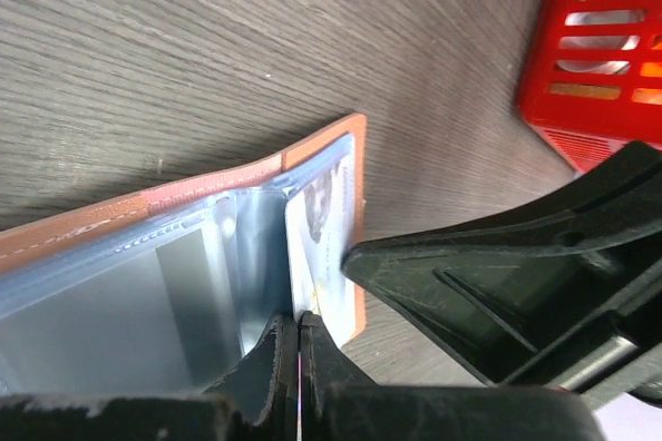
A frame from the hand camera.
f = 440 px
How far forward is the red basket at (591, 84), measured from the fingertips along where the gripper points, in m? Tell me briefly.
Estimated 0.18 m.

For alignment with the red basket, what lateral step should the arm take, in m? Tell me briefly.
0.18 m right, more or less.

